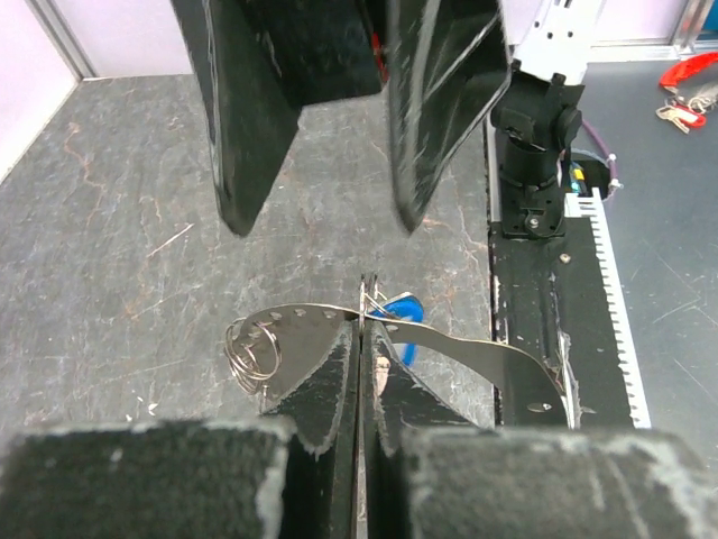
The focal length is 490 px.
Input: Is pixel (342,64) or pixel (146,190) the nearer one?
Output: pixel (342,64)
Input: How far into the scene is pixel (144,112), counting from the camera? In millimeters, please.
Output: 789
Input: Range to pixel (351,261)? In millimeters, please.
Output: 557
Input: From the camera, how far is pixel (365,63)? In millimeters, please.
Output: 194
